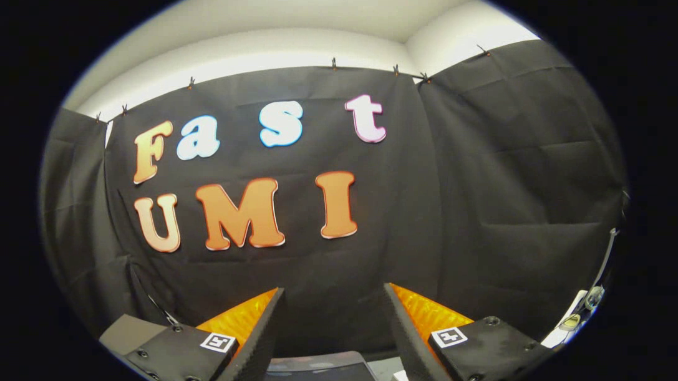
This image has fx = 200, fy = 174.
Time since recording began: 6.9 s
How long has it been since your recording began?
6.9 seconds
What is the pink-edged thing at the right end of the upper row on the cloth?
It is a cut-out lowercase letter "t".
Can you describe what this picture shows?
A fisheye view shows my two-fingered gripper with orange inner pads in front of a black cloth backdrop with colourful letters spelling "Fast UMI".
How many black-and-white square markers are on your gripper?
There are two square markers on my gripper.
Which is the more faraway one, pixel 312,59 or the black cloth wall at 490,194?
Pixel 312,59 is the more distant one.
